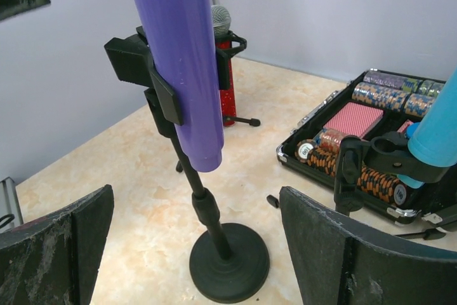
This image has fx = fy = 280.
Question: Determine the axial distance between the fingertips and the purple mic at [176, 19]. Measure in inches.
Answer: About 1.5 inches, forward only.

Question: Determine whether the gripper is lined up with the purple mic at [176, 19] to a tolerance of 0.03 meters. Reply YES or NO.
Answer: NO.

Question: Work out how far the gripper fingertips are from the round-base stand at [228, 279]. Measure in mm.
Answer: The fingertips are 243 millimeters from the round-base stand at [228, 279].

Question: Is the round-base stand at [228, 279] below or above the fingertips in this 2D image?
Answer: In the 2D image, the round-base stand at [228, 279] is below the fingertips.

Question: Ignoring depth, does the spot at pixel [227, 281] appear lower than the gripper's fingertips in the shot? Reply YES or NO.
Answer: YES.

